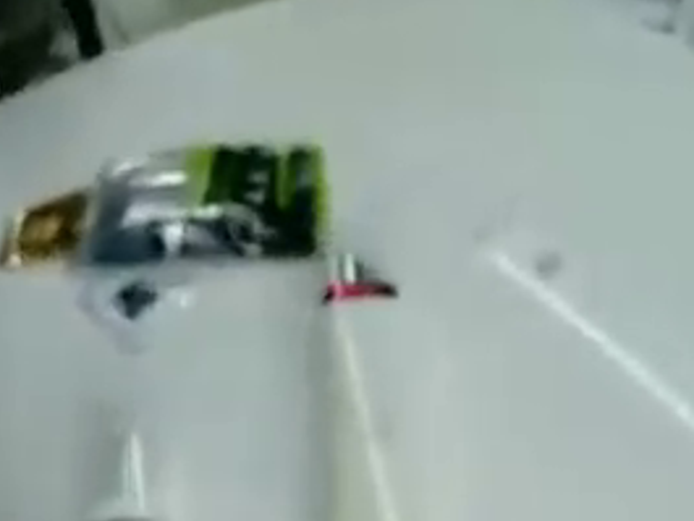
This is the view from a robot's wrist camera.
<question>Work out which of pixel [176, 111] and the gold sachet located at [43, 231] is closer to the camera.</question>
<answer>The gold sachet located at [43, 231]</answer>
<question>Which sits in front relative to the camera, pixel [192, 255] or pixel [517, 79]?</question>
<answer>Pixel [192, 255]</answer>
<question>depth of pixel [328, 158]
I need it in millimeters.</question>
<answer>Roughly 385 millimeters</answer>
